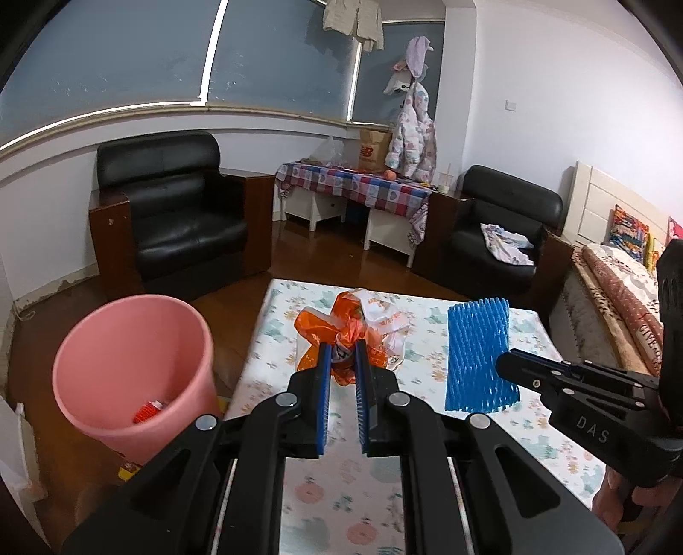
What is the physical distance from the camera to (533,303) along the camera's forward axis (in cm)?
117.5

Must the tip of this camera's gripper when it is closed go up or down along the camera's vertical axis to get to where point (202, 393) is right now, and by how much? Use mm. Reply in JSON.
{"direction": "down", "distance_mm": 73}

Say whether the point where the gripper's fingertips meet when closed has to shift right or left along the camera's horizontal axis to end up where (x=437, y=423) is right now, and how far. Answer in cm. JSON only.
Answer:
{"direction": "right", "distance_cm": 2.7}

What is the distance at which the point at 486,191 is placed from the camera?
1612 mm

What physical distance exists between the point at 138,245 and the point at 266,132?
141.8cm

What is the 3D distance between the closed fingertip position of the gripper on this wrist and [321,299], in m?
0.280

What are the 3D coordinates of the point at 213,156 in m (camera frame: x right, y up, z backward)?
(-0.793, 0.767, -1.346)

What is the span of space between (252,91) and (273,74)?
24.2cm

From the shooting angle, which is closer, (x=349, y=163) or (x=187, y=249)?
(x=187, y=249)

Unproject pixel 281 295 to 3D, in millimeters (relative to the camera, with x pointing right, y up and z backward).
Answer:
(-93, -22, -397)

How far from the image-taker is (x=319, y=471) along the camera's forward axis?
0.186 metres

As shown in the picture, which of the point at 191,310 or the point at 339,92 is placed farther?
the point at 339,92

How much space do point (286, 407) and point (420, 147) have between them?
2010 millimetres

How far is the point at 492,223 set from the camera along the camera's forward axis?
1553 millimetres

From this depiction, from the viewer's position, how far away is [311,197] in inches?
79.61

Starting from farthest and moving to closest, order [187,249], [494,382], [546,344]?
[187,249] > [546,344] > [494,382]

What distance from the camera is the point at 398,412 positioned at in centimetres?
6.9

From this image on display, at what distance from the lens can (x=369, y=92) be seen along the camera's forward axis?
210.1cm

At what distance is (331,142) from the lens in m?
1.859

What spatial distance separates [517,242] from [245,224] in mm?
1542

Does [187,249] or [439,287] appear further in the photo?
[439,287]

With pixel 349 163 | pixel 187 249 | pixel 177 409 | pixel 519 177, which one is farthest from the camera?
pixel 349 163

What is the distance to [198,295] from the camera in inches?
43.57

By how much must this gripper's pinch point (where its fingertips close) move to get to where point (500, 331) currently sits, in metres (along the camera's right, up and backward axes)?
(0.117, -0.002, -0.036)

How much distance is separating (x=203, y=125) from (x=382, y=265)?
153.5cm

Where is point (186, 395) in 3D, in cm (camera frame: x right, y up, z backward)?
(-13.7, -10.1, -18.6)

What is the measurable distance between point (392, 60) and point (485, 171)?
1.418 m
